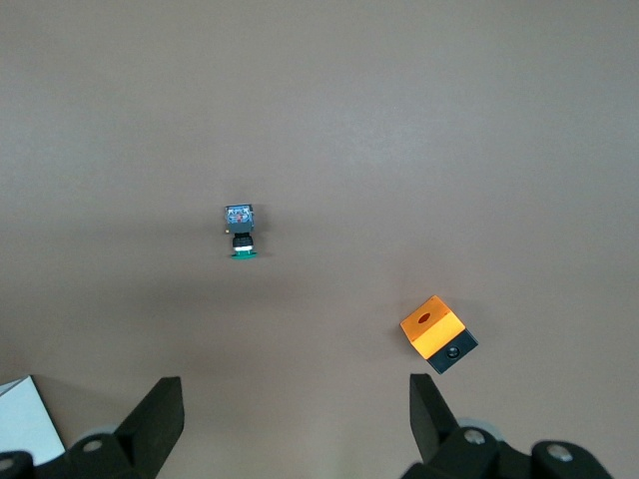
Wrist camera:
distance from camera to the green-capped button near (240, 232): 56.0 centimetres.
estimated depth of the orange box near (437, 332): 53.1 centimetres.
3D distance between the point at (332, 97) and the orange box near (437, 332): 36.1 centimetres.
camera depth of the point at (63, 90): 54.3 centimetres.
the point at (332, 97) vs the point at (356, 417) nearer: The point at (332, 97).
farther from viewpoint the point at (201, 29) vs the point at (339, 391): The point at (339, 391).
the point at (476, 322) depth from viewpoint: 61.1 centimetres.
